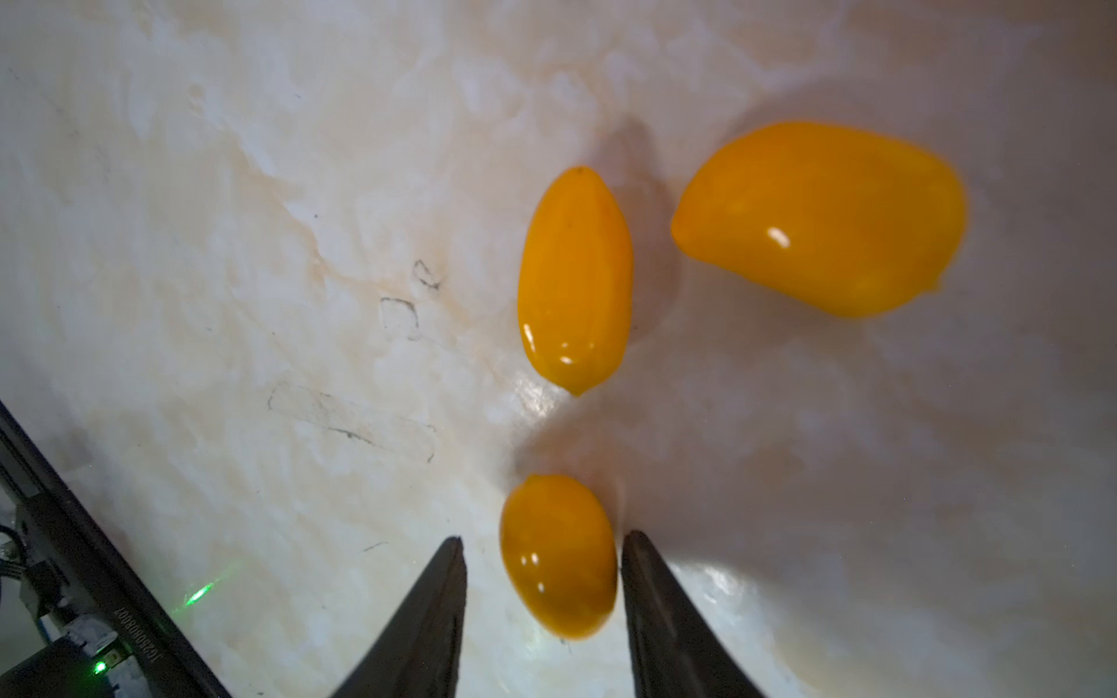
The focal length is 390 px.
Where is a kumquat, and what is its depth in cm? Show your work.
Pixel: (559, 562)
Endpoints: (502, 557), (616, 557)
Apparent span = 616 - 502 = 114 px
Actual span ≈ 2.6 cm
Depth = focal length × actual span / apparent span = 390 × 2.6 / 114 = 8.9 cm
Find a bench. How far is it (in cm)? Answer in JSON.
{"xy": [242, 242], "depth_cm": 12.7}
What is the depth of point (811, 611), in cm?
8.7
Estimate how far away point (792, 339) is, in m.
0.078
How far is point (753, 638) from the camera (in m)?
0.093
